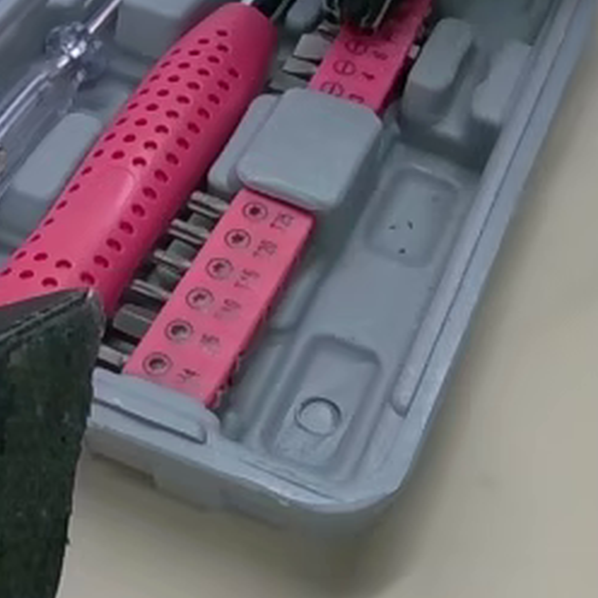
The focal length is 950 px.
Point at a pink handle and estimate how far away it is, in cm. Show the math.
Pixel: (160, 148)
Edge pixels: (94, 149), (175, 214)
Size in pixels = √((175 - 94)² + (214 - 149)²) = 104 px
Physical size ≈ 2.0 cm
Depth = focal length × physical size / size in pixels = 950 × 2.0 / 104 = 18.3 cm
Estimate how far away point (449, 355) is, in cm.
16.1
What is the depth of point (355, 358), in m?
0.164
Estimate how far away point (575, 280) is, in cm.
18.7
